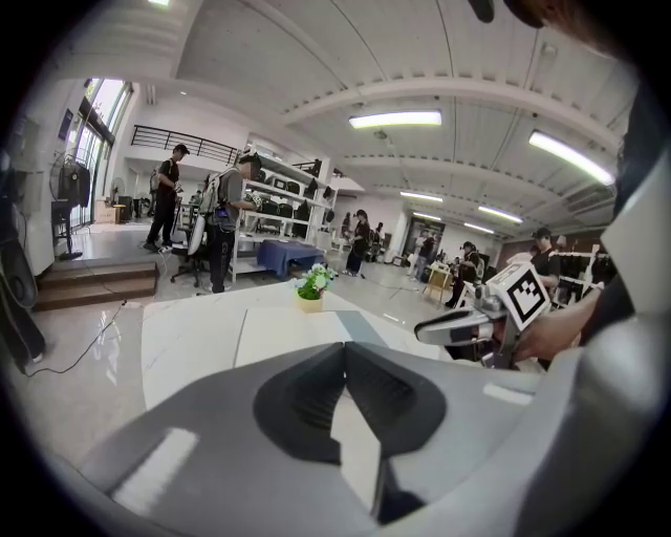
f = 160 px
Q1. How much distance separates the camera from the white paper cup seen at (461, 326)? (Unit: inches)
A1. No white paper cup in view, so I can't say.

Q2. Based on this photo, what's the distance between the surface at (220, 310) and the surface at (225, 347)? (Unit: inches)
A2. 6.5 in

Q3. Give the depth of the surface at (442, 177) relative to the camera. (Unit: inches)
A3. 123.4 in

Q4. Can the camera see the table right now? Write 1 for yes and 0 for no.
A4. 1

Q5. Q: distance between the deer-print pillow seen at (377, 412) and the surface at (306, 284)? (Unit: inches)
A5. This image doesn't seem to have a deer-print pillow in it.

